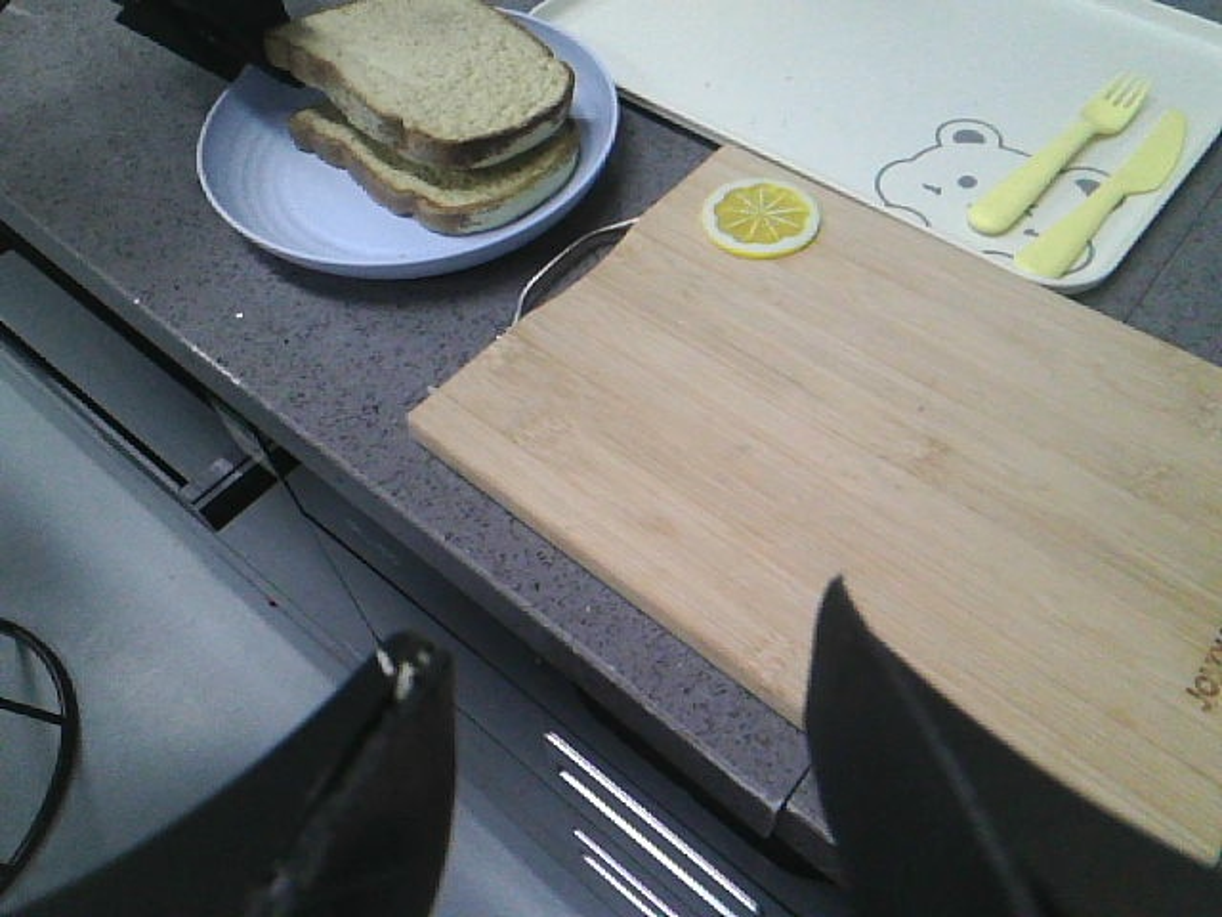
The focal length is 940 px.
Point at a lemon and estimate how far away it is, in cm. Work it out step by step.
Pixel: (760, 218)
Endpoints: (701, 217), (818, 217)
Size in the image = 818 - 701 = 117 px
Physical size ≈ 5.7 cm
Distance from the camera = focal length * physical size / size in the image = 940 * 5.7 / 117 = 45.8 cm
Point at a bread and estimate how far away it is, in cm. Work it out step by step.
Pixel: (443, 81)
Endpoints: (308, 84), (573, 84)
Size in the image = 573 - 308 = 265 px
Physical size ≈ 13.7 cm
Distance from the camera = focal length * physical size / size in the image = 940 * 13.7 / 265 = 48.6 cm
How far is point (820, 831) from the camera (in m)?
0.32
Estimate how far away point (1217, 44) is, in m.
0.56
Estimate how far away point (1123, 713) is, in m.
0.32
